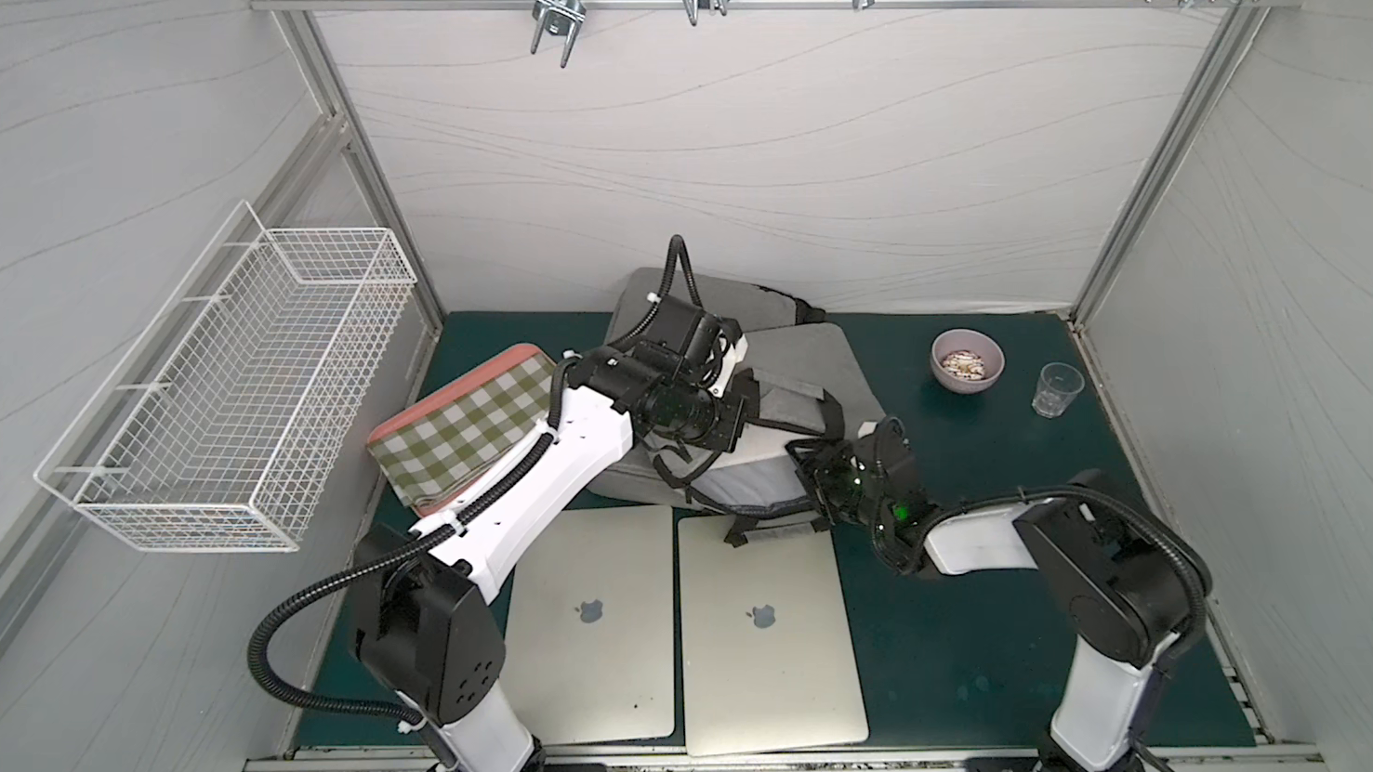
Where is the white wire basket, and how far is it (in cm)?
(223, 424), 69.7 cm
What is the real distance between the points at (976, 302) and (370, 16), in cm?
103.5
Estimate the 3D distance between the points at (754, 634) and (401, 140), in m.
0.860
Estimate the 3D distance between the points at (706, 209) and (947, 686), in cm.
76.5
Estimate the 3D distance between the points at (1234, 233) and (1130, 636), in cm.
67.9
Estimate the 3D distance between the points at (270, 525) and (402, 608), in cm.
17.6
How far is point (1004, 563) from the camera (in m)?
0.621
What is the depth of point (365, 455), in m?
1.033
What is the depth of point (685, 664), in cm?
84.1
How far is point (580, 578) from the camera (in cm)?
91.4
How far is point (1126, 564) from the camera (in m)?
0.526
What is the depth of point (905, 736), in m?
0.800
